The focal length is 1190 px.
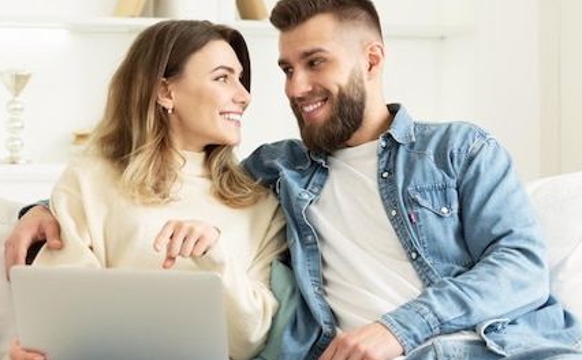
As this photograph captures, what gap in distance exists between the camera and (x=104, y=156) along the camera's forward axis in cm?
248

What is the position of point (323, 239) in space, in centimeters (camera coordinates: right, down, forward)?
(7, 12, 241)

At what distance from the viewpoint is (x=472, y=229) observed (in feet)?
7.74

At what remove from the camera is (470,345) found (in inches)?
86.3

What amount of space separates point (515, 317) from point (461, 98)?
211 cm

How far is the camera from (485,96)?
4.16 meters

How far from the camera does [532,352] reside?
213cm

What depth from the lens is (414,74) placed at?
4451 millimetres

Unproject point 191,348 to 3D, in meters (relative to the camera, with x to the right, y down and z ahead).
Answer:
(-0.16, 0.28, 1.97)

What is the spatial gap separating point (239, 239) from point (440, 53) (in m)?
2.29

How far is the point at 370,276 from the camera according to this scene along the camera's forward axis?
2.33m

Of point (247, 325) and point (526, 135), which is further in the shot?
point (526, 135)

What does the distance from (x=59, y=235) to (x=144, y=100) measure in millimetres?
373

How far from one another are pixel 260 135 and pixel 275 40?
13.8 inches

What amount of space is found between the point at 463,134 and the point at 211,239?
643 millimetres

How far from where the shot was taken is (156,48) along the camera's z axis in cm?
255

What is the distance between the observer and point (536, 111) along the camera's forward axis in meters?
4.22

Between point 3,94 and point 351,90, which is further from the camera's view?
point 3,94

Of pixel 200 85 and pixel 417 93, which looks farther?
pixel 417 93

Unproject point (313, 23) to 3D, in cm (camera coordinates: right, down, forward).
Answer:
(5, -34, 259)

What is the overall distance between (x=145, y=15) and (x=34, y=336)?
2.42 meters
